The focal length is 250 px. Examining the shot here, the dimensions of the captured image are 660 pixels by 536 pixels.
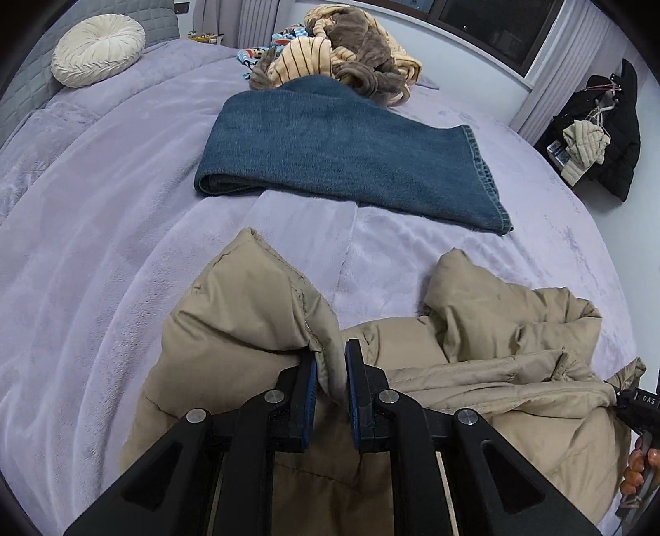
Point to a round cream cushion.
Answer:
[99, 50]

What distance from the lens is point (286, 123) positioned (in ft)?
0.904

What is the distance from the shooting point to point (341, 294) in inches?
8.18

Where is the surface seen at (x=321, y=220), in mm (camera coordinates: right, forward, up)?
(-10, 234, 57)

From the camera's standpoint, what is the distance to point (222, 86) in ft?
1.062

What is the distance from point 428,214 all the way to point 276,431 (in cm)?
28.5

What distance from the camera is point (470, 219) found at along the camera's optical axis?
288 mm

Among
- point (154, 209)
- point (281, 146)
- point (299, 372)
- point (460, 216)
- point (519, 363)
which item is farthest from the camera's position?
point (460, 216)

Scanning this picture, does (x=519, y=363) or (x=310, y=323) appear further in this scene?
(x=519, y=363)

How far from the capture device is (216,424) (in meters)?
0.064

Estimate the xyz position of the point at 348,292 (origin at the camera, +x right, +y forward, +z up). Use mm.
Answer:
(14, 210, -9)

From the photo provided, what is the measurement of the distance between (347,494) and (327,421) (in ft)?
0.153

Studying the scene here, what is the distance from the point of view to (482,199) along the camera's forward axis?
0.997ft

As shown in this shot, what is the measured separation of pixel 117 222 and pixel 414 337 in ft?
0.902

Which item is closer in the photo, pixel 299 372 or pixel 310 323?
pixel 299 372

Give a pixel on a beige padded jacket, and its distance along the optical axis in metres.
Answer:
(474, 371), 0.142 metres

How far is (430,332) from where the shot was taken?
18.3cm

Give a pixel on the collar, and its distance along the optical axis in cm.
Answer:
[462, 285], 18.3 cm

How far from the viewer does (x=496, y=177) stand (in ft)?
1.398

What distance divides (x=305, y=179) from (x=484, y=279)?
0.196 meters
